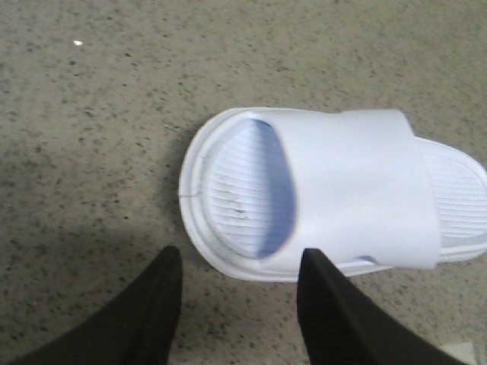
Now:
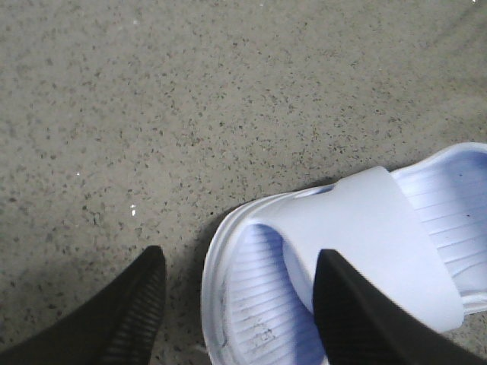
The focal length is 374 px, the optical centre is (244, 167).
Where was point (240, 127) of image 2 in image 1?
[326, 72]
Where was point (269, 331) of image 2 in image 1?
moved
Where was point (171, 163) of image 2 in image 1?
[259, 78]
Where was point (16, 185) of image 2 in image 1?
[137, 47]
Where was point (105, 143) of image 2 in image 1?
[211, 41]
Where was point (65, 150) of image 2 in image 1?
[180, 35]
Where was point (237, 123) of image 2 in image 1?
[324, 68]
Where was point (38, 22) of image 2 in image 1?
out of view
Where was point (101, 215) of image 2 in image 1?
[194, 96]
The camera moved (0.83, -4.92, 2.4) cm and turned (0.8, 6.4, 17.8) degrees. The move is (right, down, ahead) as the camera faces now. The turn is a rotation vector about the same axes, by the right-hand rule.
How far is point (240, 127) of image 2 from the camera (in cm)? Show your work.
Match in image 1: (326, 72)
Lens distortion: small
With the camera's turn undone = (326, 72) rotated by (-0.8, -6.4, -17.8) degrees = (252, 65)
Disparity in y = 65 - 127 = -62 px
Pixels from centre = 65 - 167 = -102 px
Depth = (focal length · move down - pixels from centre · move ahead) / disparity = (374 · (-4.92) - (-102) · 2.4) / (-62) = (-1840.08 - (-244.8)) / (-62) = -1595.28 / (-62) = 25.7 cm
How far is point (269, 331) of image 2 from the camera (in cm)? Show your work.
Match in image 1: it moved, so can't triangulate
Depth by eye ≈ 16.0 cm
